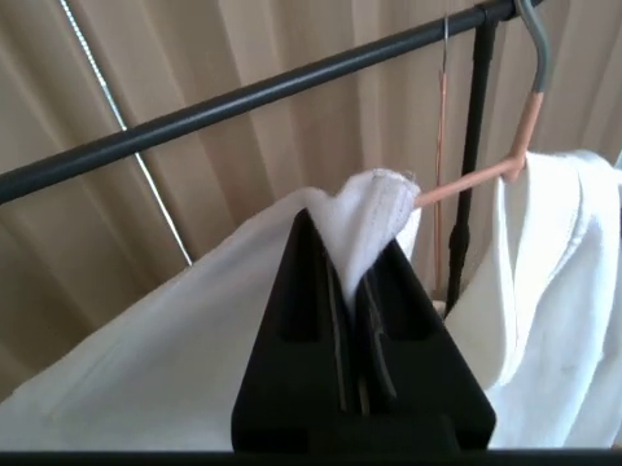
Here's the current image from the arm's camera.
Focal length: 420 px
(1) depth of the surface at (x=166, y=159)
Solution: About 65.9cm from the camera.
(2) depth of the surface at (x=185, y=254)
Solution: About 77.3cm from the camera.
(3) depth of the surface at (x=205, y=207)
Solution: About 74.0cm from the camera.
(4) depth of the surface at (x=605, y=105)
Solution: About 100.5cm from the camera.
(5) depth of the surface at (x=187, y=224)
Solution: About 74.1cm from the camera.
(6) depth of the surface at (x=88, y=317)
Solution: About 77.0cm from the camera.
